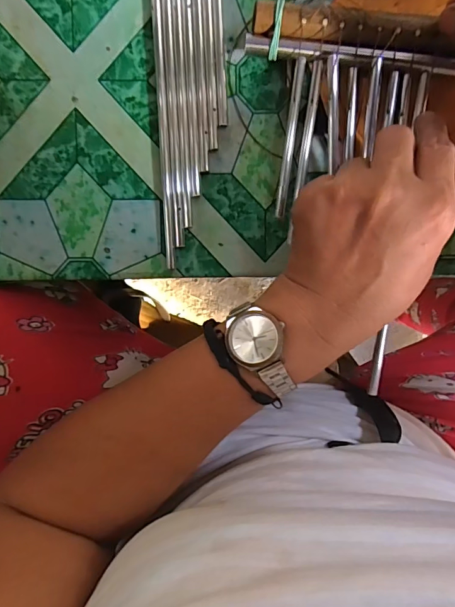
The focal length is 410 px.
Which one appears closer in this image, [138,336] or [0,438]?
[0,438]

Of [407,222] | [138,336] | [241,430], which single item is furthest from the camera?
[138,336]

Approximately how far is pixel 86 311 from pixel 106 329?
23mm

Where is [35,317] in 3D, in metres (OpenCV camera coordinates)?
(-0.139, 0.010, 0.295)

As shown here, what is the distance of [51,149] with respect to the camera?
0.267 metres

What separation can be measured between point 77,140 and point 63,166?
0.063 ft

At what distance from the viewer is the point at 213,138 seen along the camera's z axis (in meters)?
0.265

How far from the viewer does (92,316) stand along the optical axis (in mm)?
334

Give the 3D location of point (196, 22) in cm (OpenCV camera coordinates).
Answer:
(-2.0, -17.9, 25.6)

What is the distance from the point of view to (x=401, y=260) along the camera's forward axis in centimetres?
20.6

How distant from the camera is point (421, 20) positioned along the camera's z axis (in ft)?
0.779

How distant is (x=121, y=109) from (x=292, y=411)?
26.1cm

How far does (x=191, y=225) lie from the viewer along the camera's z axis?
27.2cm

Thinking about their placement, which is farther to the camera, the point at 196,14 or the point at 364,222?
the point at 196,14

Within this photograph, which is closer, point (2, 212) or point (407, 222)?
point (407, 222)

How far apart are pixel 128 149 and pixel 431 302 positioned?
1.569ft

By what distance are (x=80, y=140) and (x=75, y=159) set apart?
0.013 m

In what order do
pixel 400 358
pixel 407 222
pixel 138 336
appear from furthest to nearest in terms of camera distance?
pixel 400 358
pixel 138 336
pixel 407 222

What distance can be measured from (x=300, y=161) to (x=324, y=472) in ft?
0.649

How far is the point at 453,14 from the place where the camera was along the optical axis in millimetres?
223

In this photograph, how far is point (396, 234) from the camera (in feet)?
0.653

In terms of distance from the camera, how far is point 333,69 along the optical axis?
24.5 cm

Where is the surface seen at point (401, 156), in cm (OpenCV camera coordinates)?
(8.8, -7.5, 20.7)
